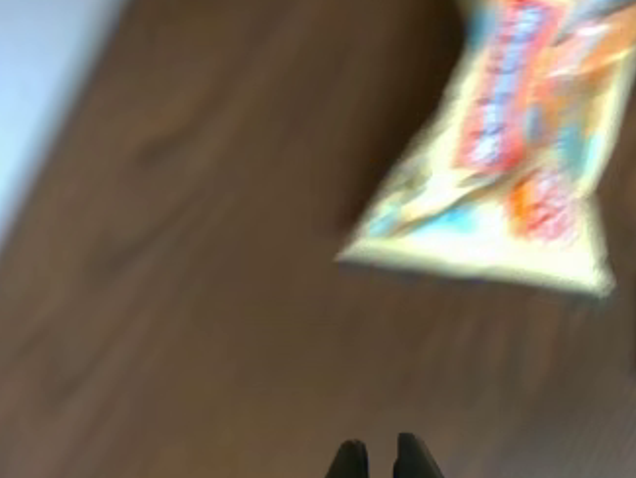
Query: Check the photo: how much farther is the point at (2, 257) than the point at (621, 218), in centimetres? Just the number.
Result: 11.4
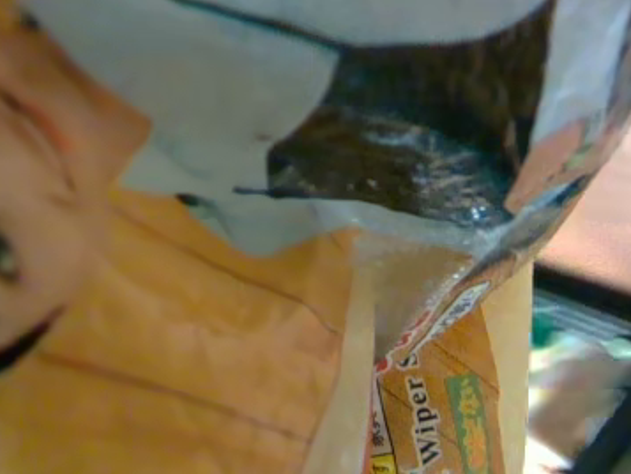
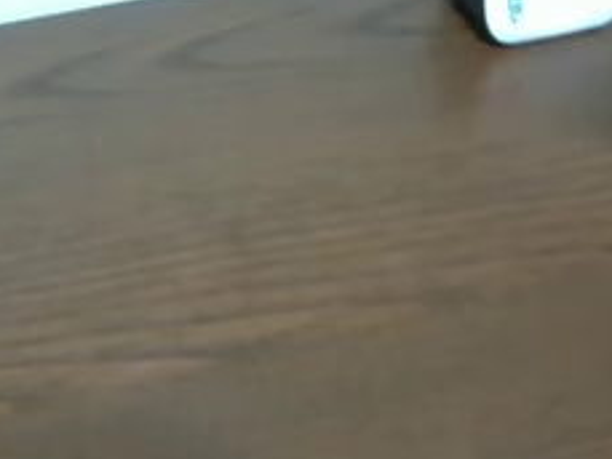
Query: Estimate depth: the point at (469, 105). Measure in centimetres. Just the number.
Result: 44.4
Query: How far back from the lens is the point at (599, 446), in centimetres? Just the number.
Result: 27.3
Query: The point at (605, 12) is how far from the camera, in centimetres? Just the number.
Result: 47.8
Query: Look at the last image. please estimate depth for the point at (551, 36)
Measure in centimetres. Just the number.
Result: 49.3
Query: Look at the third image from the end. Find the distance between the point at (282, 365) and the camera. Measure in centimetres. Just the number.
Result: 38.9
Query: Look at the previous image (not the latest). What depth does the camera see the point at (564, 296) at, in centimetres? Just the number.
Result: 40.0
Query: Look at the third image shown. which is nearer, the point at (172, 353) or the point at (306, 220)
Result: point at (172, 353)
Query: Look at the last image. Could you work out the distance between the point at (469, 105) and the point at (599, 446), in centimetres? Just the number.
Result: 21.7
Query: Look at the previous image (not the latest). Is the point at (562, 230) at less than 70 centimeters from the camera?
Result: Yes.
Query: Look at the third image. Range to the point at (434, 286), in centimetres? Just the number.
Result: 33.9
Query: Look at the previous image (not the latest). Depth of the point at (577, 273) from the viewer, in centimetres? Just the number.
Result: 38.9
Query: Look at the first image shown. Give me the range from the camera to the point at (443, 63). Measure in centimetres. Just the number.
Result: 36.7
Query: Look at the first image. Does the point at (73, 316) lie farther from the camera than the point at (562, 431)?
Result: Yes.
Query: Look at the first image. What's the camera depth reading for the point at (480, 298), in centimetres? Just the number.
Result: 35.5
